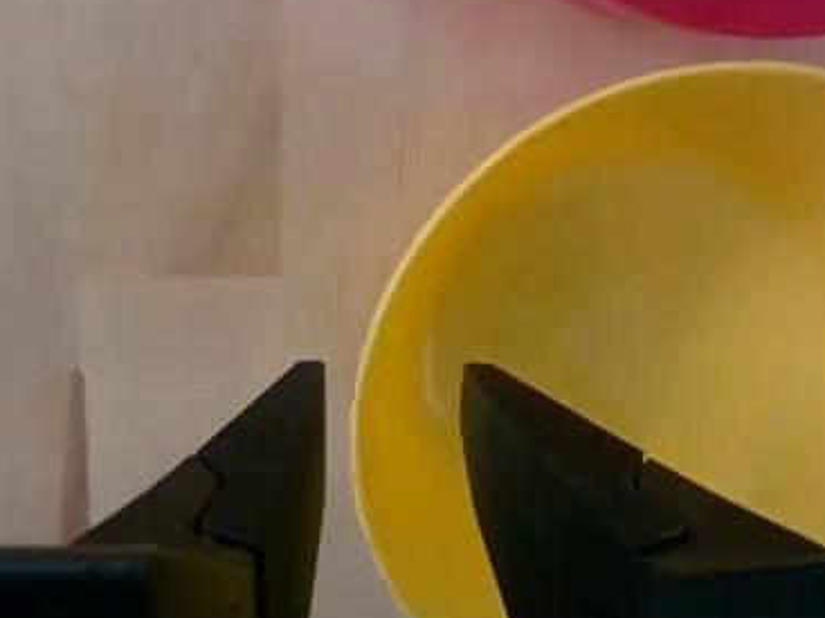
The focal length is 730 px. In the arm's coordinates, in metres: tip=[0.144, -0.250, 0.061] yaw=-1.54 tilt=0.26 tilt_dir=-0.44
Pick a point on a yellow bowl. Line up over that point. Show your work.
Yellow bowl: pixel (731, 255)
Going straight down, the gripper lands at: (360, 356)
Gap right in the picture ~ 0.085 m
Gap up in the picture ~ 0.016 m
Picture right, in the arm's axes = (cos(yaw), sin(yaw)) = (cos(-1.54), sin(-1.54)) = (0.031, -1.000)
Picture up, in the arm's axes = (-sin(yaw), cos(yaw)) = (1.000, 0.031)
Move = gap right * picture right + gap up * picture up = 0.085 * (0.031, -1.000) + 0.016 * (1.000, 0.031) = (0.019, -0.085) m
Goal = tip + move = (0.144, -0.250) + (0.019, -0.085) = (0.163, -0.335) m
Distance to move = sqrt(0.019**2 + (-0.085)**2) = 0.087 m
Lined up to begin with (within 0.02 m)? 0.087 >= 0.02, so no
